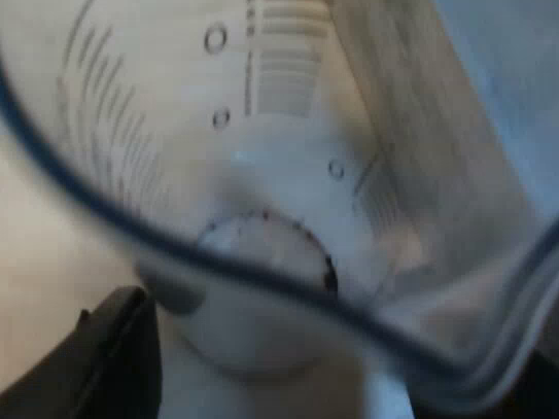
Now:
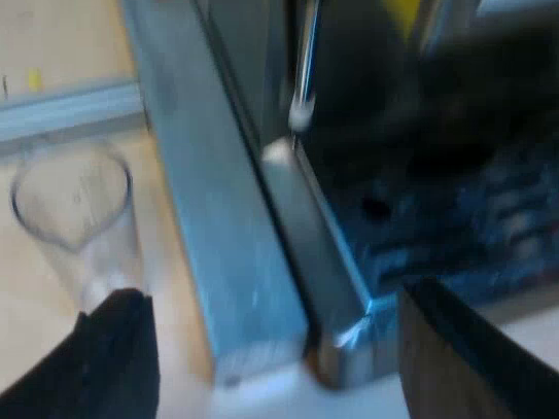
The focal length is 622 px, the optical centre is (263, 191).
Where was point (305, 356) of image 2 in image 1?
out of view
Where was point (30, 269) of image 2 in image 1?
[61, 216]
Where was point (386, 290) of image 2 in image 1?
out of view
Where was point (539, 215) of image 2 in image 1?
out of view
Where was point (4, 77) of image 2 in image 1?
out of view
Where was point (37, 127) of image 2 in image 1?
out of view
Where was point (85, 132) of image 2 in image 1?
out of view
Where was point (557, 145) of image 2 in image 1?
out of view
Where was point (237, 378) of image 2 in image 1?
out of view
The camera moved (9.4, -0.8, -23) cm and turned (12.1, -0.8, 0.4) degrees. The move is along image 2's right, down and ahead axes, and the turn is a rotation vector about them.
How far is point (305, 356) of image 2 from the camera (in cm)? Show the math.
Same point in image 1: out of view, so can't triangulate
Estimated depth ≈ 34.8 cm
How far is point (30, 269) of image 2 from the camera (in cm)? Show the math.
Same point in image 1: (61, 216)
Lens distortion: small
With the camera's turn undone = (61, 216) rotated by (-12.1, 0.8, -0.4) degrees = (65, 352)
Parallax in y = 352 - 269 = 83 px
Pixels from centre = 352 - 191 = 161 px
Depth = (focal length · move down - pixels from centre · move ahead) / parallax = (622 · (-0.8) - 161 · (-23)) / 83 = (-497.6 - (-3703)) / 83 = 3205.4 / 83 = 38.6 cm
